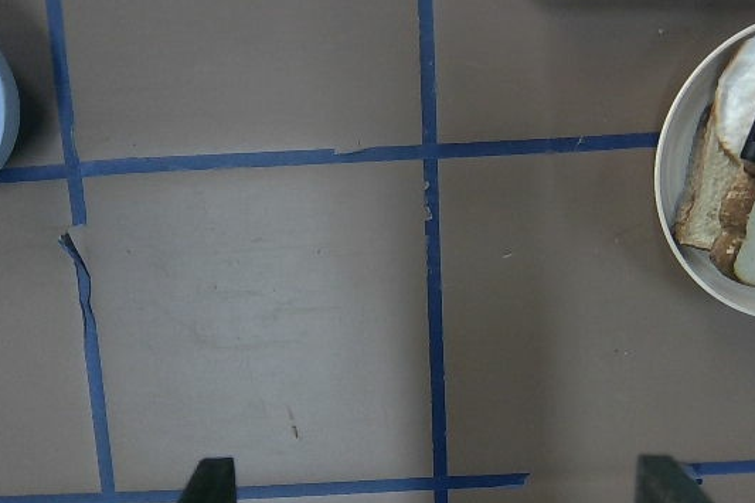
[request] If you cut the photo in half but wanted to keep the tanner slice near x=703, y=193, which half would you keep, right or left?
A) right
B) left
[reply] A) right
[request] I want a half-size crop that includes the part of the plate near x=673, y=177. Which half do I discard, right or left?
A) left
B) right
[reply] A) left
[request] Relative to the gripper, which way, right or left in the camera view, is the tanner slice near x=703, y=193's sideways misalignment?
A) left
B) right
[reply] B) right
